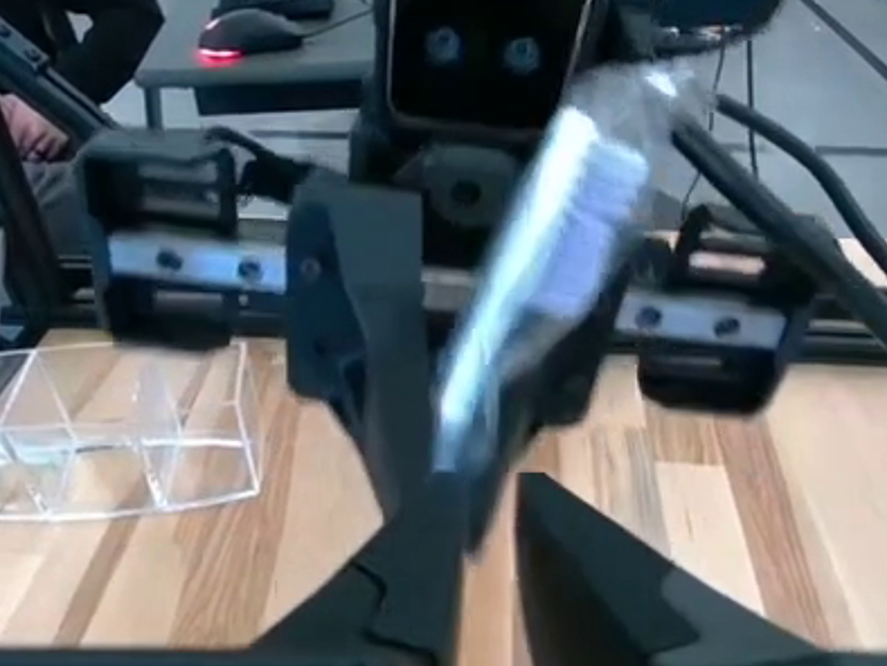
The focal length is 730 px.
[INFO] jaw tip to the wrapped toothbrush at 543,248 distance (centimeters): 4
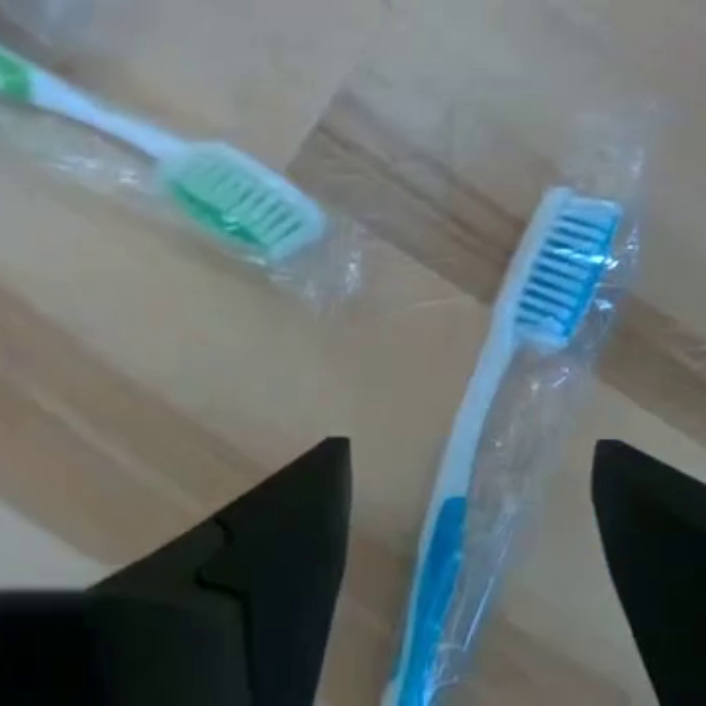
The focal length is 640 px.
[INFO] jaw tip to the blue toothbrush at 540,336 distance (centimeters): 3
